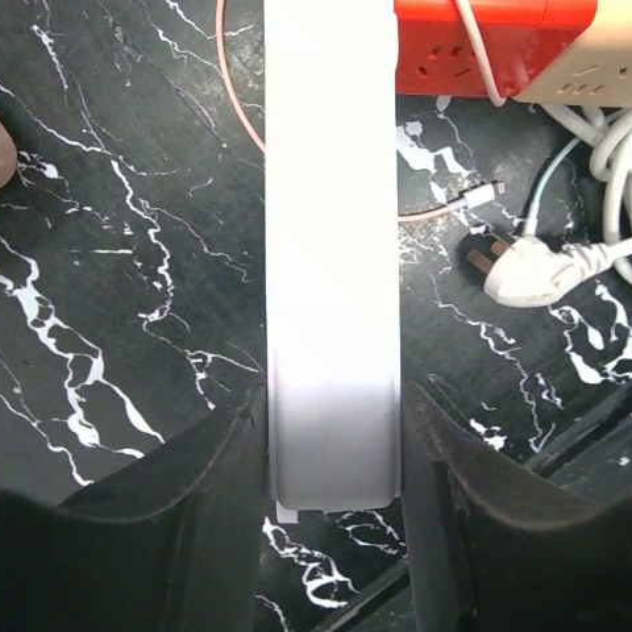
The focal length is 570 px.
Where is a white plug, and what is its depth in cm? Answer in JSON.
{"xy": [536, 273], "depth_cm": 25.7}
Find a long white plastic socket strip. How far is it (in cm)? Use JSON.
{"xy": [331, 73], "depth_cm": 12.7}
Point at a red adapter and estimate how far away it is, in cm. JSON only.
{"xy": [528, 26], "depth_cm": 16.1}
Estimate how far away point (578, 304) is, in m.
0.30
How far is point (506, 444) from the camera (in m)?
0.33
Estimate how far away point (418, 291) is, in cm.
29.3
